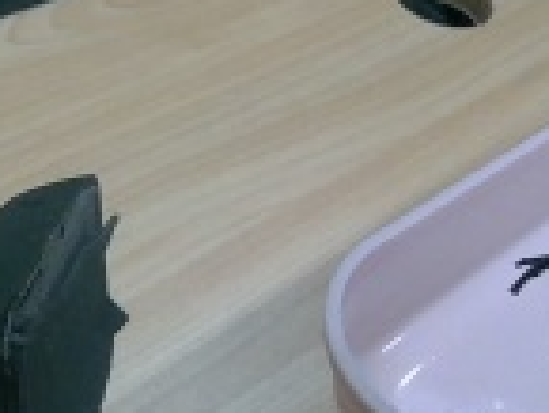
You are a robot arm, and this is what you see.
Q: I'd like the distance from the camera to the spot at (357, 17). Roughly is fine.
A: 38 cm
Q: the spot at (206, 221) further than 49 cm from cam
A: No
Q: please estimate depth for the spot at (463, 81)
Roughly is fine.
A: 36 cm
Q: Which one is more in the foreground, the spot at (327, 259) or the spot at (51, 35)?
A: The spot at (327, 259)
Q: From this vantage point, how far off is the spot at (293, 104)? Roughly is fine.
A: 33 cm
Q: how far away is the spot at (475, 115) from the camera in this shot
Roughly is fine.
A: 34 cm
